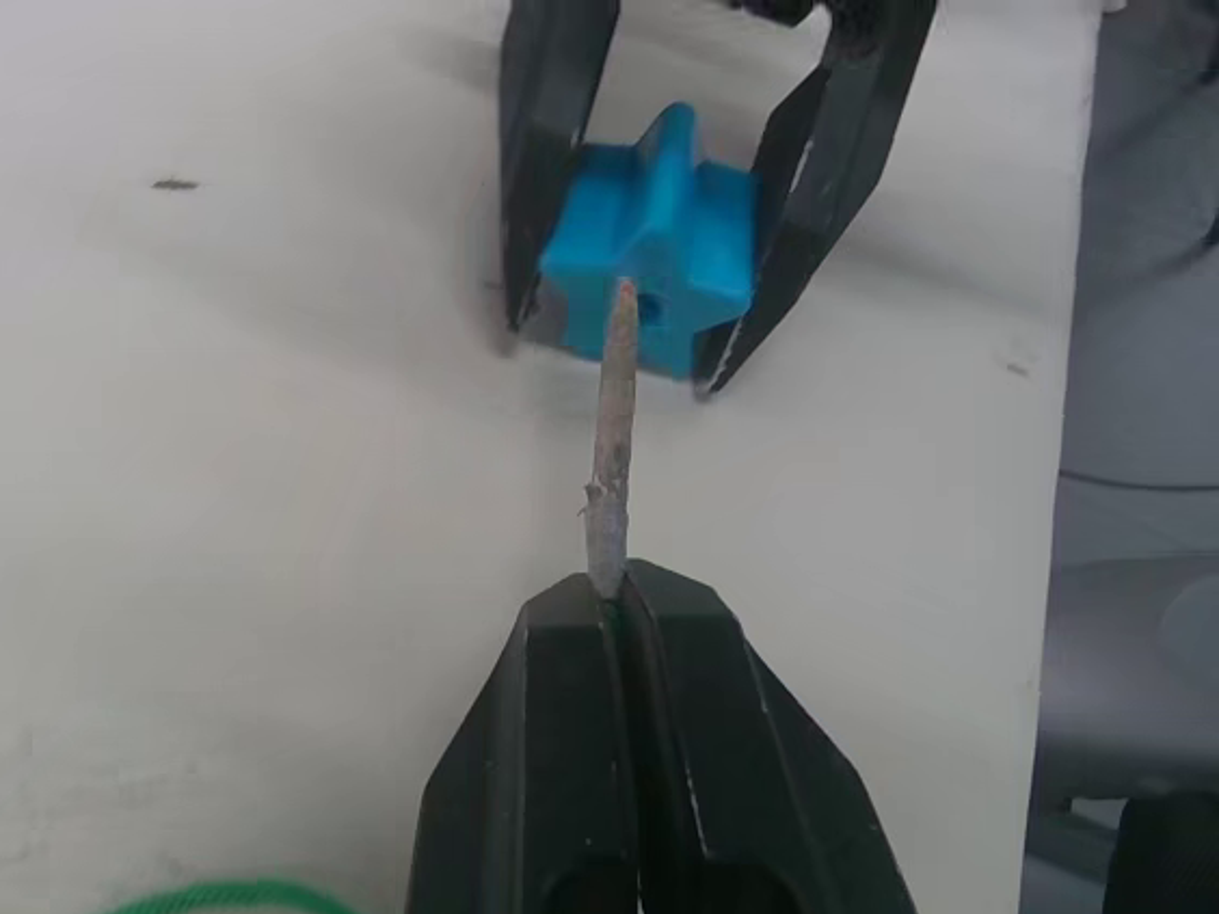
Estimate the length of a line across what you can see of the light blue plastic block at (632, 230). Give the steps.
Physical size ≈ 3.2 cm
Edges: (565, 203), (750, 277)
Size in pixels = √((750 − 565)² + (277 − 203)²) = 199 px
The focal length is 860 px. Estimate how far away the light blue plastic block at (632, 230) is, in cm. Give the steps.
Distance from the camera = focal length × physical size / size in pixels = 860 × 3.2 / 199 = 13.8 cm
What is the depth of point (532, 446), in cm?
13.9
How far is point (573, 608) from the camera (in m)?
0.081
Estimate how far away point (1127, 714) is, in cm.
28.7
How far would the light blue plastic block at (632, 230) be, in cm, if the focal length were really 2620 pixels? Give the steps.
Distance from the camera = focal length × physical size / size in pixels = 2620 × 3.2 / 199 = 42.1 cm
